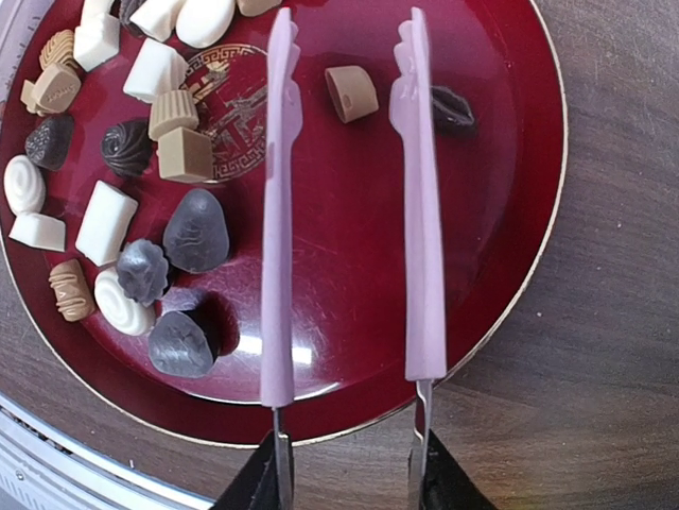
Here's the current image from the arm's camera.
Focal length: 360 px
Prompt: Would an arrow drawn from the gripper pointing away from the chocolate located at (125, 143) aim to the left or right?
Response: right

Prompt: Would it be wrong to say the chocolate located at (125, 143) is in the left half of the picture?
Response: no

